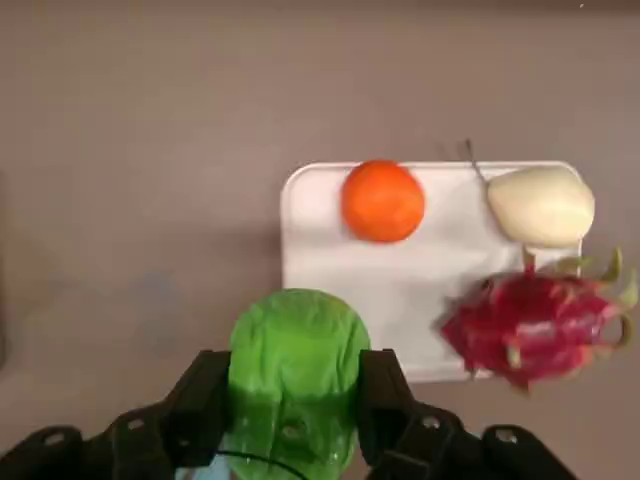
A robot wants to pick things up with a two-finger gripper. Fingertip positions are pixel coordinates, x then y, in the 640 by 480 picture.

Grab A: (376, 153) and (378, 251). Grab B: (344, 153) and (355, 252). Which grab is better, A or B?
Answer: A

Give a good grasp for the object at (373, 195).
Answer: [[377, 151], [380, 252]]

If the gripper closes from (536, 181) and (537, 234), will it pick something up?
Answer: No

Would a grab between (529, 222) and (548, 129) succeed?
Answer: No

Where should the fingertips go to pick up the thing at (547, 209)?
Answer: [[535, 255], [538, 159]]

